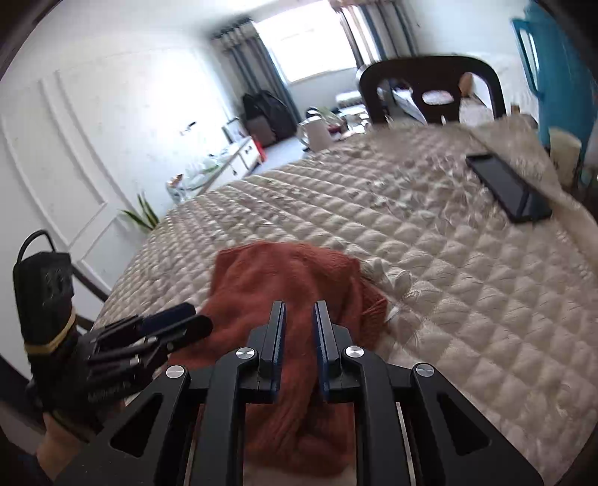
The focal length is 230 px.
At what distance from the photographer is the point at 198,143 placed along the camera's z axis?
2.341 m

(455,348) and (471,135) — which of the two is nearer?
(455,348)

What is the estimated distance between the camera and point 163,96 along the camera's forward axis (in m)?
1.786

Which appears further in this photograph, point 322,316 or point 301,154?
point 301,154

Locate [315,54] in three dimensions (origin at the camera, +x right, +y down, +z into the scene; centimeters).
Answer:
(31.4, -340.6, 289.1)

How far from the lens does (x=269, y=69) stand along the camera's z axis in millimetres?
3055

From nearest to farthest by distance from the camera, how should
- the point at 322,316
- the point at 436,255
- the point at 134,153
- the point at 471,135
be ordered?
the point at 322,316, the point at 436,255, the point at 471,135, the point at 134,153

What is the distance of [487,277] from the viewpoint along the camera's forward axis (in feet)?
0.503

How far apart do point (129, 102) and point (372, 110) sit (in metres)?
2.226

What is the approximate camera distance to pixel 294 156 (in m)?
2.856

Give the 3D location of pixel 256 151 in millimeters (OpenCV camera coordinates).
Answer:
(-569, -1388, 2986)

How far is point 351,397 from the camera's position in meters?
0.065

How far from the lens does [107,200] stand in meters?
1.239

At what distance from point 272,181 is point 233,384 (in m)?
0.446

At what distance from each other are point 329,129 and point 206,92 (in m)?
2.437

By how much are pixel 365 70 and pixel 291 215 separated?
403 mm

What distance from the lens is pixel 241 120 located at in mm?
3416

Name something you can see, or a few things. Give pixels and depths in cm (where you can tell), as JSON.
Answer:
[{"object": "black phone", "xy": [508, 189]}, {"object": "bed cover", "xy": [467, 280], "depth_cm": 16.2}]
